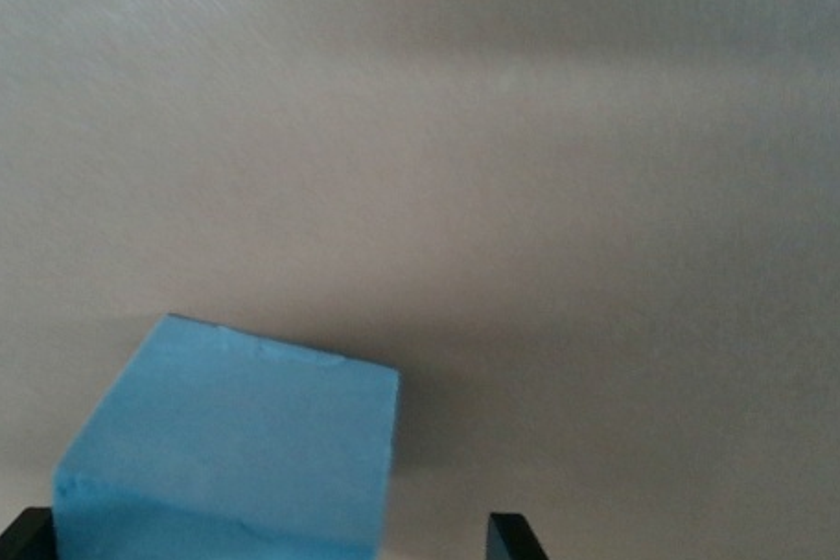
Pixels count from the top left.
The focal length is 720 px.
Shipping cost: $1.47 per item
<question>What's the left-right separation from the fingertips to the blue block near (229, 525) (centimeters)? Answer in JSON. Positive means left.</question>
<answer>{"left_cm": 0.6}</answer>
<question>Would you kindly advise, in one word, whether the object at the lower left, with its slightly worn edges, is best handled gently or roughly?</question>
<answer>Gently</answer>
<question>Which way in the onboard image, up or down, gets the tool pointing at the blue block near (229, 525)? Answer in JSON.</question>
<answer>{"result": "up"}</answer>
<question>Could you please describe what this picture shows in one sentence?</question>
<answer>A blue block sits on a plain greyish-brown surface, with the dark tips of a gripper visible at the bottom edge.</answer>
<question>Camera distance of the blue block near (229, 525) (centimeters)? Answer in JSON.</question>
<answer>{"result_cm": 12.3}</answer>
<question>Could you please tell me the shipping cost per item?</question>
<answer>The shipping cost is $1.47 per item.</answer>
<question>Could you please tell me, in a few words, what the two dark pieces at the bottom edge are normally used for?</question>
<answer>Gripping and holding objects</answer>
